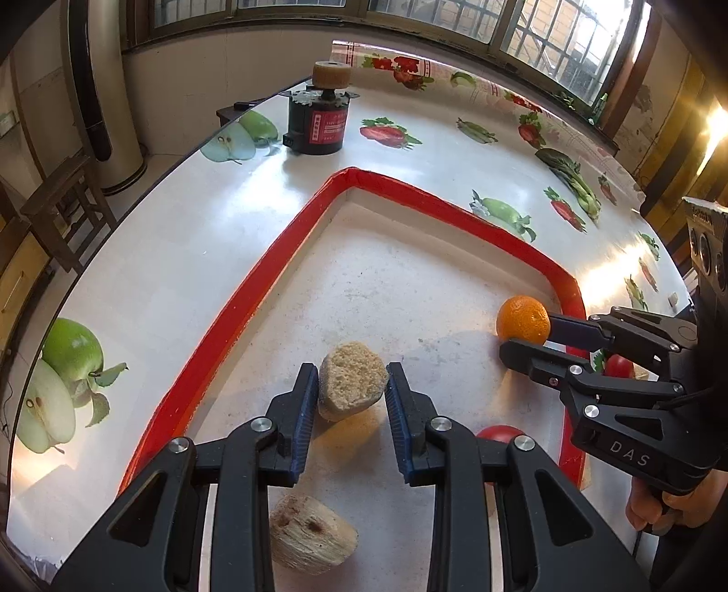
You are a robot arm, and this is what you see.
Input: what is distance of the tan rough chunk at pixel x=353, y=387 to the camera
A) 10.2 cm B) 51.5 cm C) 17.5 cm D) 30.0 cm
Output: A
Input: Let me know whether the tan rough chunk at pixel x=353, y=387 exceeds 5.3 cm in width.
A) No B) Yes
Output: A
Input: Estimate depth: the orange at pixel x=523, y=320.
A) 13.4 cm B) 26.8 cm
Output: A
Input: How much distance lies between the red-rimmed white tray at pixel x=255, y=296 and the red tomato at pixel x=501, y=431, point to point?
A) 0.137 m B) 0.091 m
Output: A
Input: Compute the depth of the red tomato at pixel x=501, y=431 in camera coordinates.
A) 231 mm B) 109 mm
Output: B
